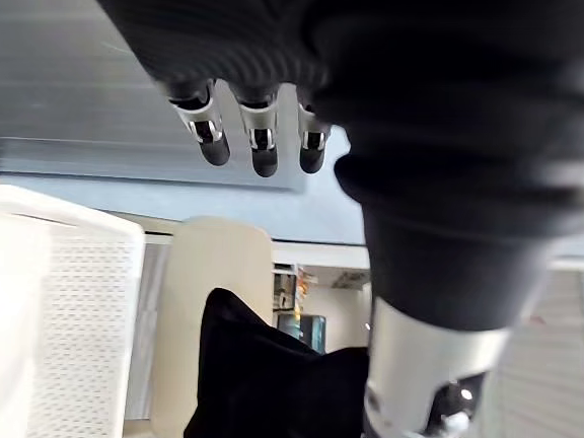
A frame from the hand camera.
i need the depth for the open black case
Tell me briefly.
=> I can't tell, because I don't see any open black case.
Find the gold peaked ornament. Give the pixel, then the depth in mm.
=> I can't tell, because I don't see any gold peaked ornament.
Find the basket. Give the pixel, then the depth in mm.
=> [55, 330], 418 millimetres
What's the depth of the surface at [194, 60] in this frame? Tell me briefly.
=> In camera coordinates, the surface at [194, 60] has a depth of 78 millimetres.
